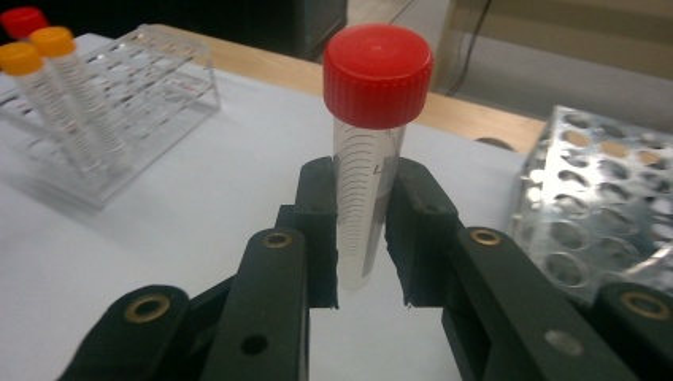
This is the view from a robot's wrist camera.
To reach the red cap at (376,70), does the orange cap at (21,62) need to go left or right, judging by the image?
Right.
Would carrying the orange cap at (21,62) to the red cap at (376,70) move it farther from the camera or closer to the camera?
Closer.
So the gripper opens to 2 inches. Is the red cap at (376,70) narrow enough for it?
Yes.
